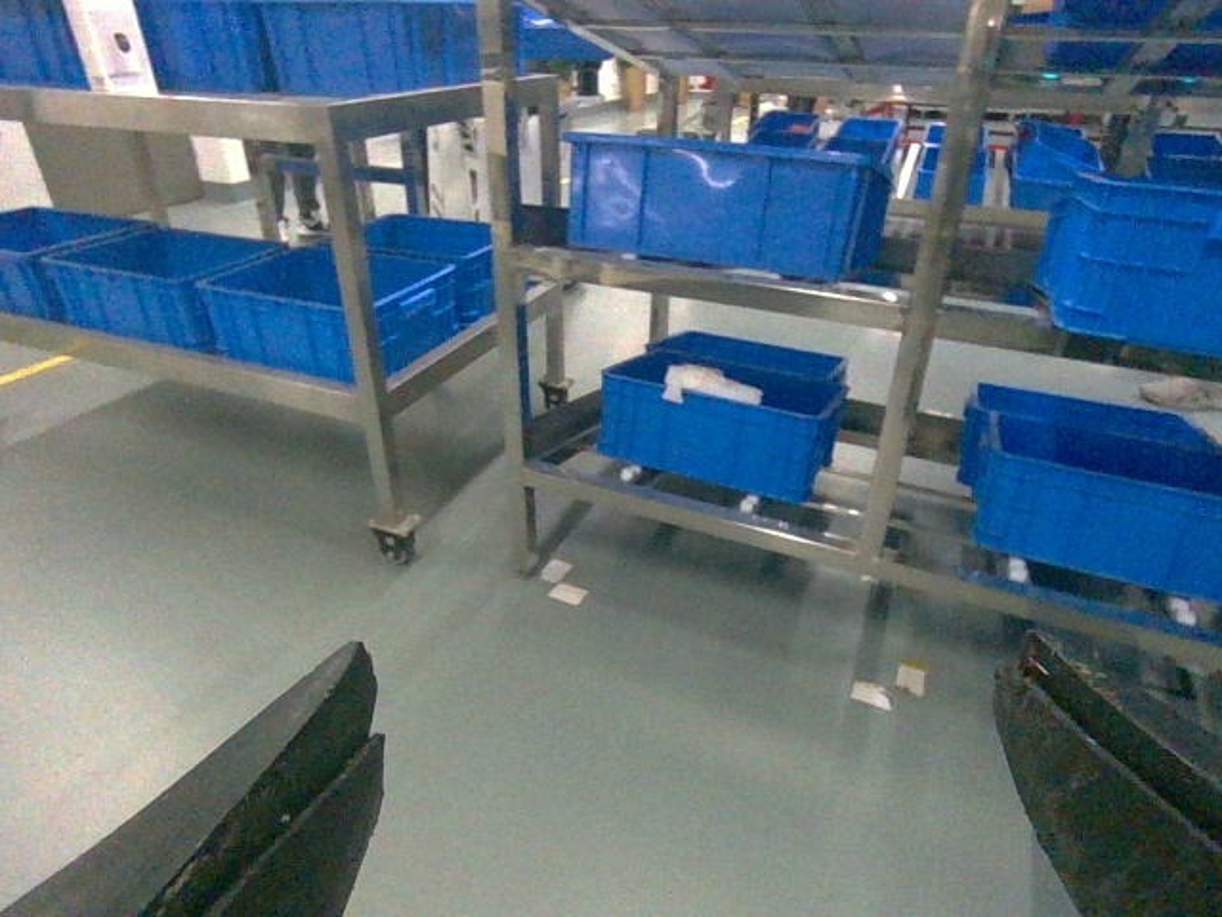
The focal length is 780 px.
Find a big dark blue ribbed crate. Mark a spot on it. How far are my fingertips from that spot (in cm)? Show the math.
Where the fingertips would meet: pixel (694, 651), depth ≈ 10.0 cm
Big dark blue ribbed crate: pixel (732, 205), depth ≈ 116.5 cm
Ahead = object depth - fingertip depth = 116.5 - 10.0 = 106.5 cm
Right of the fingertips ≈ 14.9 cm
Down from the fingertips ≈ -43.4 cm
Total distance = √(ahead² + right² + down²) = √(106.5² + 14.9² + (-43.4)²) = 116.0 cm
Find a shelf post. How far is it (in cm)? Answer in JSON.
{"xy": [978, 62], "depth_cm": 91.3}
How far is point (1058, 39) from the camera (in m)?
1.10
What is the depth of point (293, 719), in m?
0.08
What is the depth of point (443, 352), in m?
1.66
